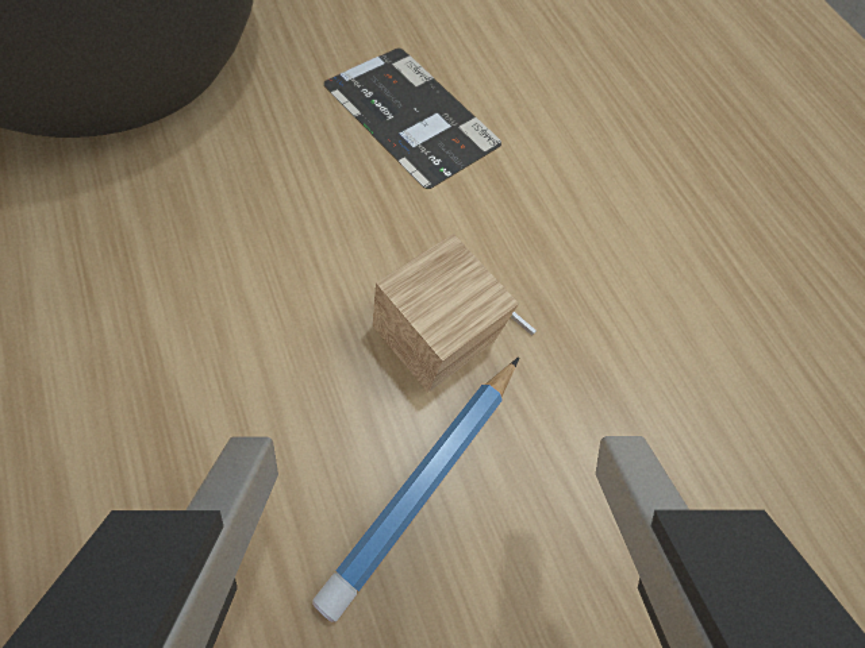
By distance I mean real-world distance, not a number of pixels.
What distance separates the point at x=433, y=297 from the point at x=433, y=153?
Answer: 11 centimeters
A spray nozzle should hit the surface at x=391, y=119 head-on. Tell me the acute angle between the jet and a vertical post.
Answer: 0 degrees
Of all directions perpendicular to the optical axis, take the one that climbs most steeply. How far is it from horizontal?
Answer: 26 degrees
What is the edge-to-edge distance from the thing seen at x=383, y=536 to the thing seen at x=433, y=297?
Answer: 1 centimeter
